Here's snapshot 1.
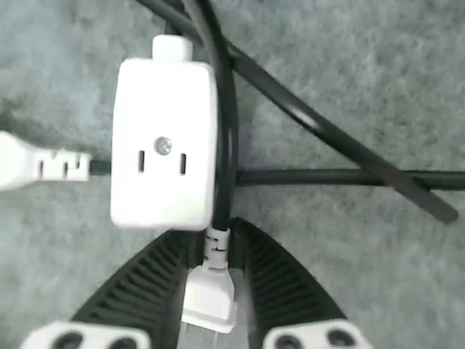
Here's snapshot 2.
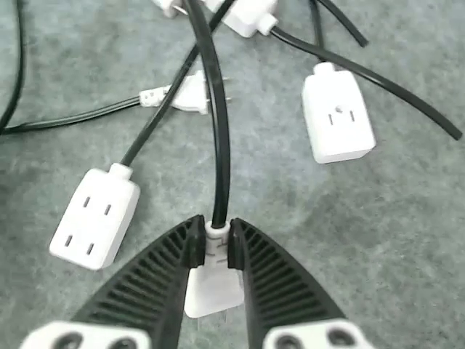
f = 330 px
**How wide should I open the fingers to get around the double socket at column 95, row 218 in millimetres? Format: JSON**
{"answer_mm": 32}

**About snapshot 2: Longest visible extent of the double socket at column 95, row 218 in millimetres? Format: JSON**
{"answer_mm": 57}

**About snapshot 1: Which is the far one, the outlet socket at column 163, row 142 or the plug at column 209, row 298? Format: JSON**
{"answer": "plug"}

